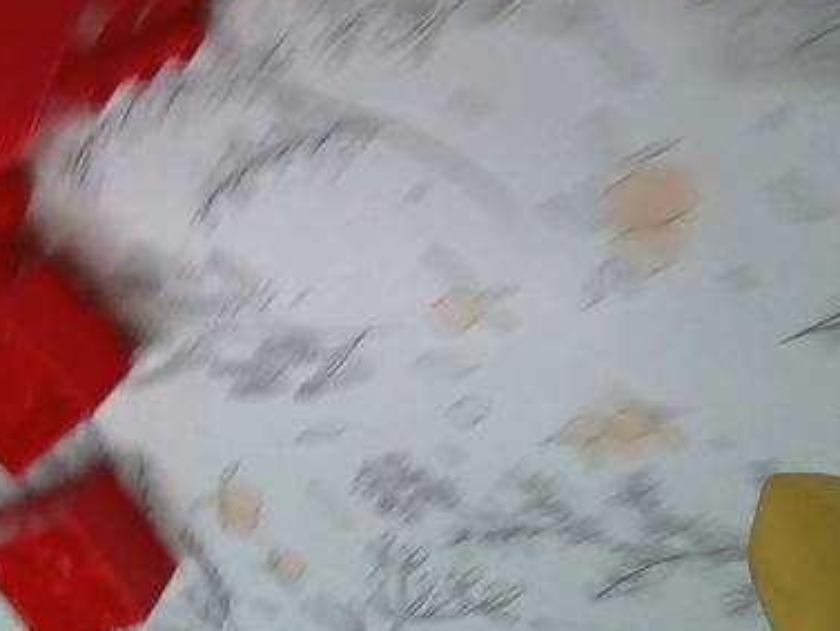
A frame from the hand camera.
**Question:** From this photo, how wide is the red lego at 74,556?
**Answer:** 0.040 metres

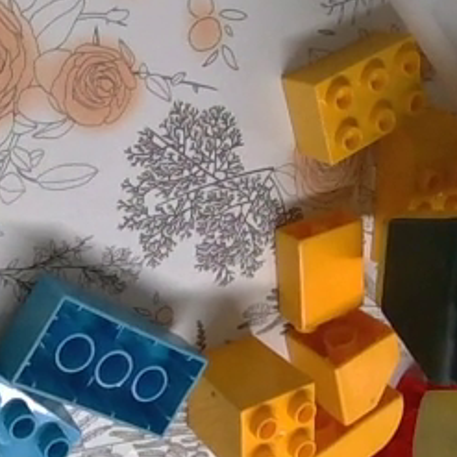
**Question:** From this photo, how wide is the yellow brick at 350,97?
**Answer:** 0.034 metres

